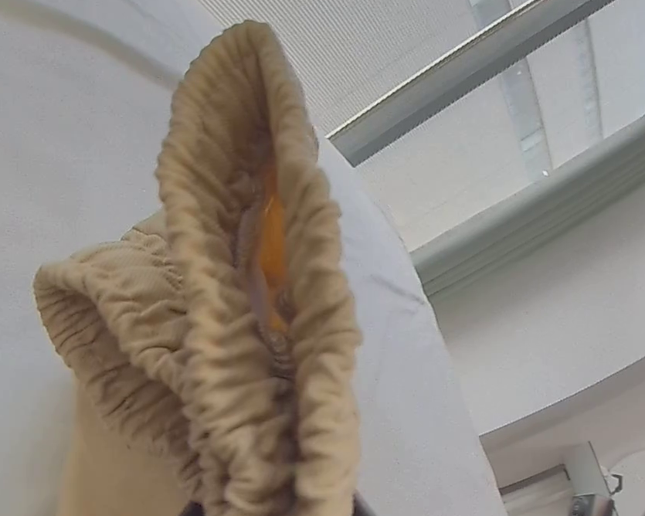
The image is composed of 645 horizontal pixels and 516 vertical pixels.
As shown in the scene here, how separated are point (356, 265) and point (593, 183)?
5.360 feet

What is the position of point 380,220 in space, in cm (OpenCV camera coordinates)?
(20.1, -12.9, 138.5)

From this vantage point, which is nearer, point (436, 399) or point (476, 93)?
point (436, 399)

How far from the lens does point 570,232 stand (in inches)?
78.38

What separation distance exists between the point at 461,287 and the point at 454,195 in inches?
22.42

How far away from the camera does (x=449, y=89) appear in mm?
1357

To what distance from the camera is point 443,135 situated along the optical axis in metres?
1.55

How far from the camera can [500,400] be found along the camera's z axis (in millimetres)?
1872

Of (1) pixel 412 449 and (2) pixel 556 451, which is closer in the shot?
(1) pixel 412 449

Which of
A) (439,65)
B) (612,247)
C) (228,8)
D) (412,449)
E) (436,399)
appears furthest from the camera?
(612,247)

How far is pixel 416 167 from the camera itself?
164.4cm

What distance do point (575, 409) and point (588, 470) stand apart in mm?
369

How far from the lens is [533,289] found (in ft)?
6.53

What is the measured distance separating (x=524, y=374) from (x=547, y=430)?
70.8 cm

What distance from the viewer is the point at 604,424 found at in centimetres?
206.0

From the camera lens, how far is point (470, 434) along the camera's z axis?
1.01 m

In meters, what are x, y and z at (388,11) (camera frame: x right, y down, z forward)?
(0.241, -0.822, 1.216)

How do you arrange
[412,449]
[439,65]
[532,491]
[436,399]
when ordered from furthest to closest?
[532,491], [439,65], [436,399], [412,449]

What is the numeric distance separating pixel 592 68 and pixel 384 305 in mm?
1475

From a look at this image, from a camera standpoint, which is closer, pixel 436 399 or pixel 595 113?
pixel 436 399

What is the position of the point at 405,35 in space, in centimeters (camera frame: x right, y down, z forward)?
(30.6, -77.7, 129.6)

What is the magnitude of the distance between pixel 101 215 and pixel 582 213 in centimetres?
223.9

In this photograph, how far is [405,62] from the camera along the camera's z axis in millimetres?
1383
